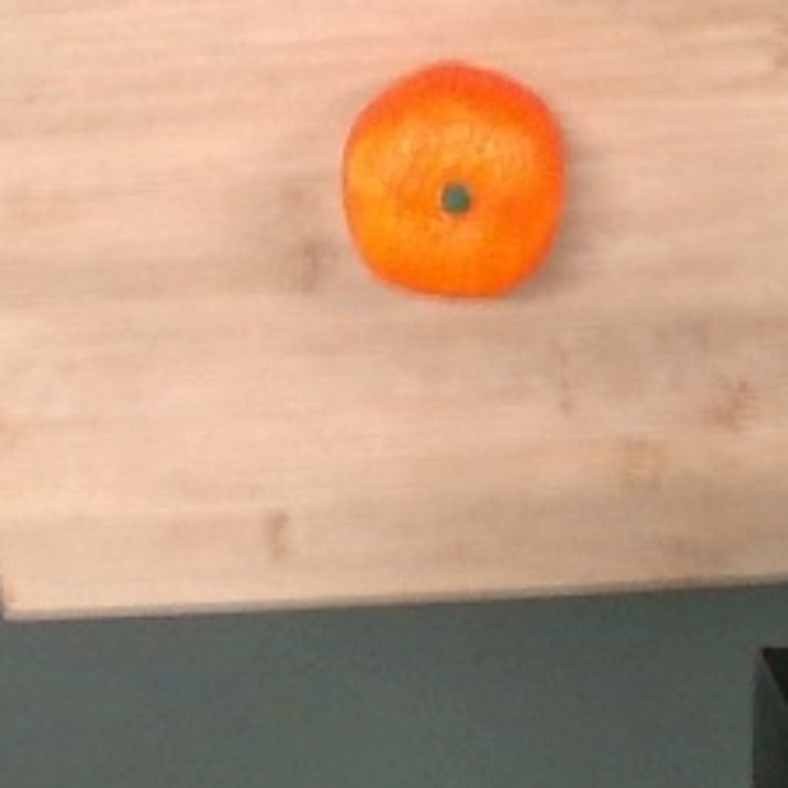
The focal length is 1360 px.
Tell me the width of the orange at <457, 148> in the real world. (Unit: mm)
61
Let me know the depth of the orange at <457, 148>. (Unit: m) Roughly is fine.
0.37
